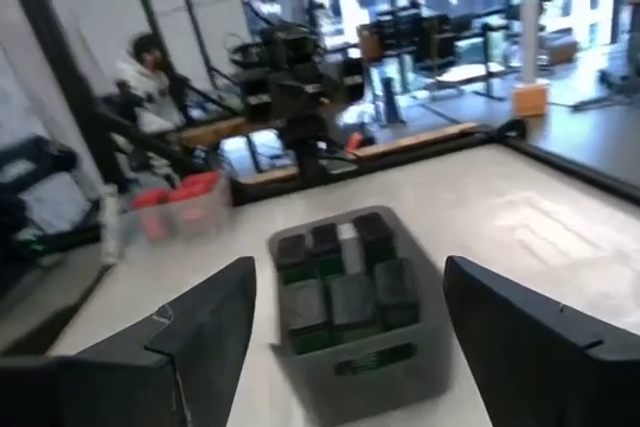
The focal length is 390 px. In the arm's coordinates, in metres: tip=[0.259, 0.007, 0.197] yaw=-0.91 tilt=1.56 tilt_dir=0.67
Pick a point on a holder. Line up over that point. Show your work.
Holder: pixel (327, 384)
Going straight down, the gripper lands: below the picture
Gap right in the picture ~ -0.041 m
Gap up in the picture ~ 0.108 m
Picture right, in the arm's axes = (cos(yaw), sin(yaw)) = (cos(-0.91), sin(-0.91)) = (0.614, -0.790)
Picture up, in the arm's axes = (-sin(yaw), cos(yaw)) = (0.790, 0.614)
Move = gap right * picture right + gap up * picture up = -0.041 * (0.614, -0.790) + 0.108 * (0.790, 0.614) = (0.060, 0.099) m
Goal = tip + move = (0.259, 0.007) + (0.060, 0.099) = (0.319, 0.106) m
Distance to move = sqrt(0.060**2 + 0.099**2) = 0.116 m
Lined up before the move (within 0.02 m)? 0.116 >= 0.02, so no
